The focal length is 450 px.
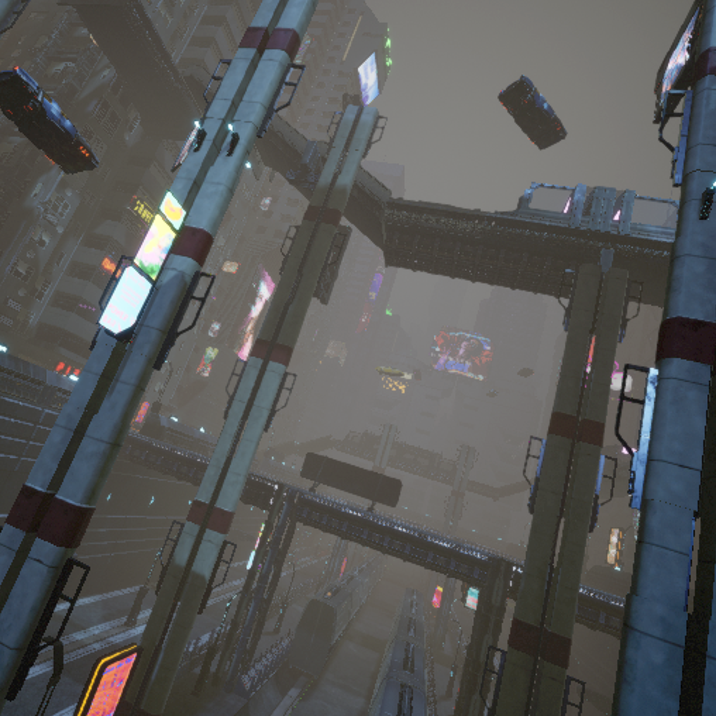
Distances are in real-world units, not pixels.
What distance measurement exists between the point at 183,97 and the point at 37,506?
3542 cm

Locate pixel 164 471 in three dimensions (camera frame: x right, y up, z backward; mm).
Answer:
(-13863, -8061, -31204)

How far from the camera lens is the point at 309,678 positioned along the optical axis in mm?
32657

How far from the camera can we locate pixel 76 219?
124 ft

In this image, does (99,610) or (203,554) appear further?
(99,610)

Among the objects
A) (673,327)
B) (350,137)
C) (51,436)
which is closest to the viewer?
(673,327)

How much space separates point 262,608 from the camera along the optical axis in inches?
1118

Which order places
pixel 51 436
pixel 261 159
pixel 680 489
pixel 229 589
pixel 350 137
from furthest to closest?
pixel 229 589 > pixel 261 159 > pixel 350 137 > pixel 51 436 > pixel 680 489

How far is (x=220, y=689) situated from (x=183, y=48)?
5494 centimetres

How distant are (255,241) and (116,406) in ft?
199

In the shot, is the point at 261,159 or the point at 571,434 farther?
the point at 261,159

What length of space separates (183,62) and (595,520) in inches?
2088

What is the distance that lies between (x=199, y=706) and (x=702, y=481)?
26.0m

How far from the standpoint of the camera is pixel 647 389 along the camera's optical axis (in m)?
11.4

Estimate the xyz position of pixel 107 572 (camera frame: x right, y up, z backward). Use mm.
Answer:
(-19513, -16682, -33782)

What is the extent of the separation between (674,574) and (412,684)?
19.1 m

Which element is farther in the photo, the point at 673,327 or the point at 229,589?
the point at 229,589

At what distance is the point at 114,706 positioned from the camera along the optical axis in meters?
16.5

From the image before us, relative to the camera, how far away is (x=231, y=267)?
67054mm

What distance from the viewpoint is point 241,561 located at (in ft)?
199

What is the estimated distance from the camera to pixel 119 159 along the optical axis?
134 feet

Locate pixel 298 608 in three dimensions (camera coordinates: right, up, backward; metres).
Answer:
(-6.62, -26.91, -48.02)

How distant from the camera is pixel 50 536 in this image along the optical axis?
11631 mm
